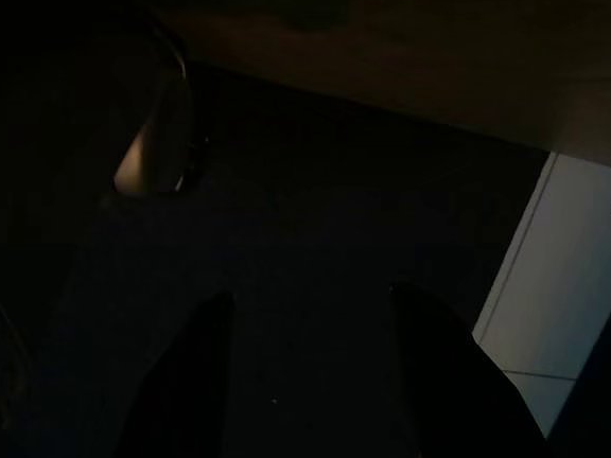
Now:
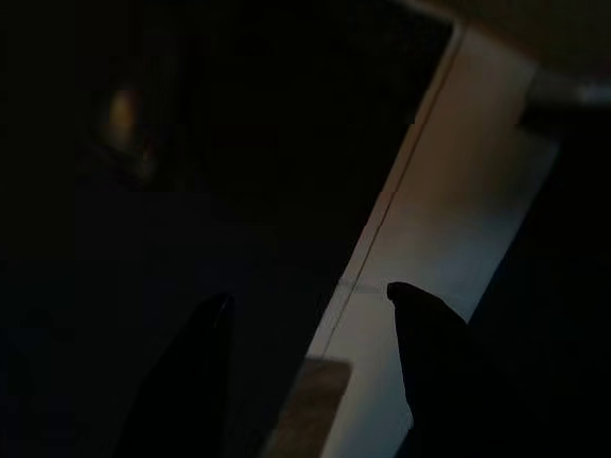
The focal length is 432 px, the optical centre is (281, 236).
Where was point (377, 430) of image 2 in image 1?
out of view
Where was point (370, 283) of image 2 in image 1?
[495, 350]
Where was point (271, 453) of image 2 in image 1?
out of view
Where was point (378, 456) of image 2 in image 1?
out of view
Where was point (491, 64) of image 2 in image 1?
out of view
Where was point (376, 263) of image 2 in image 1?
[501, 333]
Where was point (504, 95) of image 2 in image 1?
out of view
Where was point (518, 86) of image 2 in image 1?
out of view
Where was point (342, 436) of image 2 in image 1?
out of view
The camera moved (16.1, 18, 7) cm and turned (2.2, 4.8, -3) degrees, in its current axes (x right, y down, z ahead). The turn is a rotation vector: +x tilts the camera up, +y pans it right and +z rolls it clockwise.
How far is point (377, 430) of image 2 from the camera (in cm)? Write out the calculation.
In image 1: out of view, so can't triangulate
Depth ≈ 86.4 cm
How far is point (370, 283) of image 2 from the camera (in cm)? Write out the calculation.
In image 1: (495, 350)
Lens distortion: small
With the camera's turn undone = (495, 350) rotated by (-2.2, -4.8, 3) degrees = (447, 373)
Disparity in y = 373 − 283 = 90 px
Pixels from centre = 373 − 236 = 137 px
Depth = (focal length × move down − pixels from centre × move ahead) ÷ disparity = (432 × 18 − 137 × 7) ÷ 90 = (7776 − 959) ÷ 90 = 6817 ÷ 90 = 75.7 cm
